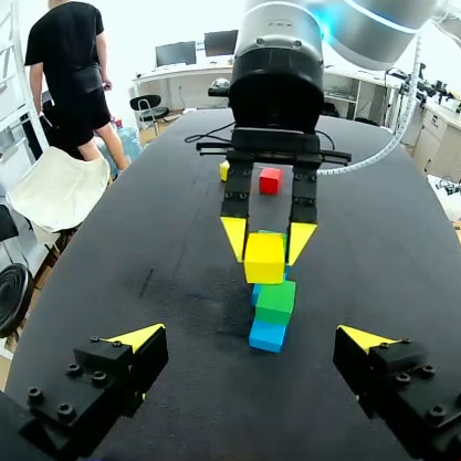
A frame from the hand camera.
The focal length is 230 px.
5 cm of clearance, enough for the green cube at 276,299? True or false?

True.

